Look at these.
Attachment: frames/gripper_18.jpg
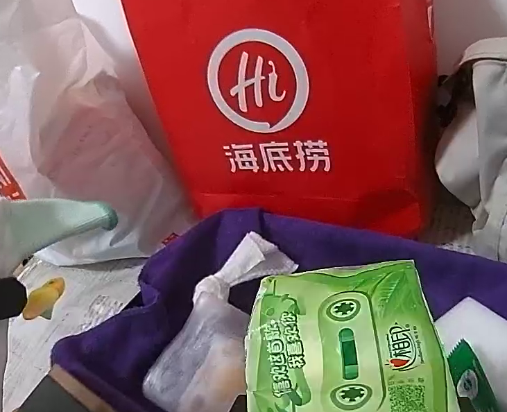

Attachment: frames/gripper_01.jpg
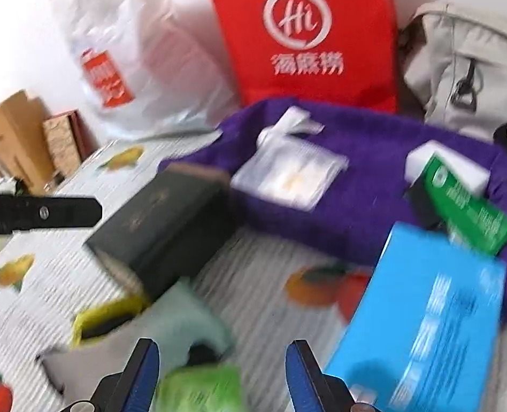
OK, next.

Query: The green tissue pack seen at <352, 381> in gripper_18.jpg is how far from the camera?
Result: 9.6 cm
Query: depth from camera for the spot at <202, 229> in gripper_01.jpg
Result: 27.1 cm
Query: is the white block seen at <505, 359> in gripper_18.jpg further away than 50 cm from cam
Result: No
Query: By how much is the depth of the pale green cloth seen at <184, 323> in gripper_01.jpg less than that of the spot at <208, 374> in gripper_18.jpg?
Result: 6.2 cm
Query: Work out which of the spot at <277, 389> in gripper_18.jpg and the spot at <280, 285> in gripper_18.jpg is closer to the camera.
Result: The spot at <277, 389> in gripper_18.jpg
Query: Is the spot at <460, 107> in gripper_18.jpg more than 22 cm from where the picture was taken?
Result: Yes
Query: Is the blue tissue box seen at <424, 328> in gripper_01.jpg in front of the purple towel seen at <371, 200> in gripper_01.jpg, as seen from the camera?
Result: Yes
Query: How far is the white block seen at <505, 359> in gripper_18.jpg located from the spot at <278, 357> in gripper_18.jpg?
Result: 16.2 cm
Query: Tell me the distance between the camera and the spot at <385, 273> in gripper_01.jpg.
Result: 18.5 cm
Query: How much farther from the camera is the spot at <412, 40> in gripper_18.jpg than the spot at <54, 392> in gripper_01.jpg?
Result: 6.1 cm
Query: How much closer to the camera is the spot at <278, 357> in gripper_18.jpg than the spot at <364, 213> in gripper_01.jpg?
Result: 19.1 cm
